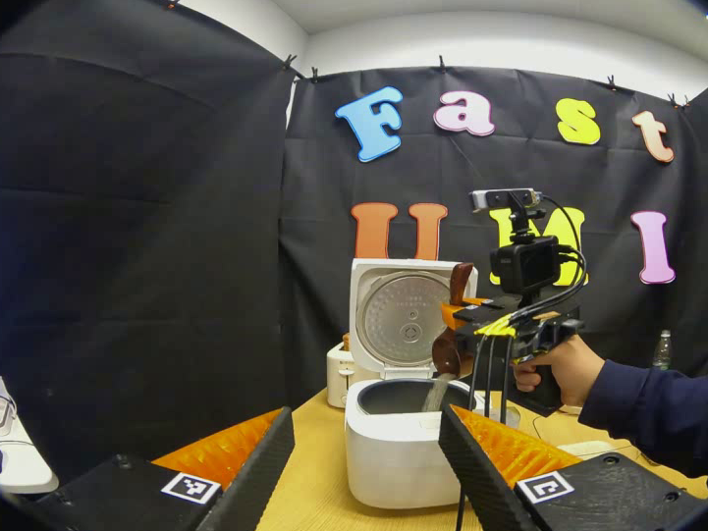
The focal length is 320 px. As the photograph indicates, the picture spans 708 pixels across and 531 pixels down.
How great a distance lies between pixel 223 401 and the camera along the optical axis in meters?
0.823

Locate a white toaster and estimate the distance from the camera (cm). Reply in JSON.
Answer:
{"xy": [339, 374], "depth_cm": 66.5}

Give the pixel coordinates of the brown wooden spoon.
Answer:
[444, 356]

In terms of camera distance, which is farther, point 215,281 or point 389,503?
point 215,281

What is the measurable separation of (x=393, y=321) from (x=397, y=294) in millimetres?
55

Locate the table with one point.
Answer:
(330, 527)

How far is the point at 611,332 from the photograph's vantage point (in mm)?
728

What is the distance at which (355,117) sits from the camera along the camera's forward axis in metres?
1.064

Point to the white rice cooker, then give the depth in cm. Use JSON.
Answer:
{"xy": [394, 451], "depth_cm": 27.7}

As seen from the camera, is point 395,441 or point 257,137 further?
point 257,137

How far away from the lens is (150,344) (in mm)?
671

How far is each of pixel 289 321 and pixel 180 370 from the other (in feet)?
1.391

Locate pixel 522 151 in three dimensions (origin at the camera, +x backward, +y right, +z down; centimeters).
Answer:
(-88.9, 56.4, -45.1)

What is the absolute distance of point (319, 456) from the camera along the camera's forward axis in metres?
0.454

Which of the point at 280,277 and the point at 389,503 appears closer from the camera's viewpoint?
the point at 389,503

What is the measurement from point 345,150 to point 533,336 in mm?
1021

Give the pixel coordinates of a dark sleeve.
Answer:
[682, 408]

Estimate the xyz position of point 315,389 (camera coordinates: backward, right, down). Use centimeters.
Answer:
(-101.1, -14.1, 48.8)

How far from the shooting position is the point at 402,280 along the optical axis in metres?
0.511

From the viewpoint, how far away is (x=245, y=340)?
91.7 centimetres

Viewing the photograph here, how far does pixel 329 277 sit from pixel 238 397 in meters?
0.540

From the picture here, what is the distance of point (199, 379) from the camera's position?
2.545 ft
